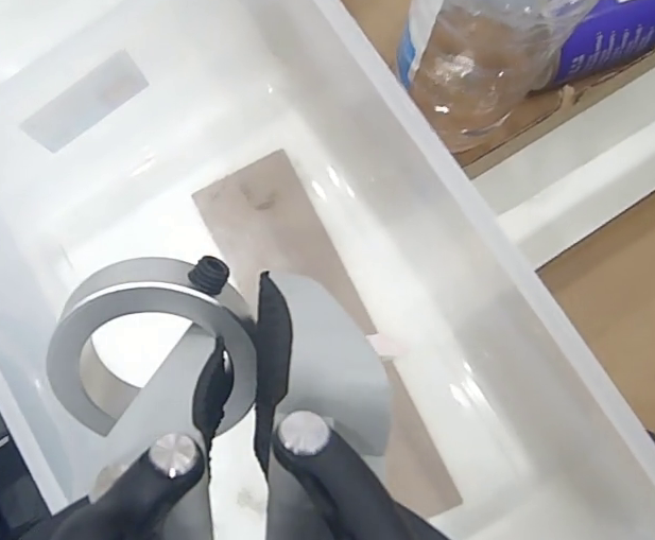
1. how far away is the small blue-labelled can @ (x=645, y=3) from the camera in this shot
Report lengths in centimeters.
About 27.1 cm.
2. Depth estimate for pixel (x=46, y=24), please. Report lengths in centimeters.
Depth: 31.3 cm.
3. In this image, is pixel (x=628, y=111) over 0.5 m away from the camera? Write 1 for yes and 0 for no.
0
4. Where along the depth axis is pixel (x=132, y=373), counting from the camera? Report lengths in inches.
10.7 in, roughly.
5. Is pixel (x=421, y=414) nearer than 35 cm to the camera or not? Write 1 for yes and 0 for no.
1
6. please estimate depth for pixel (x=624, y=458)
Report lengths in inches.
Estimated at 7.4 in.
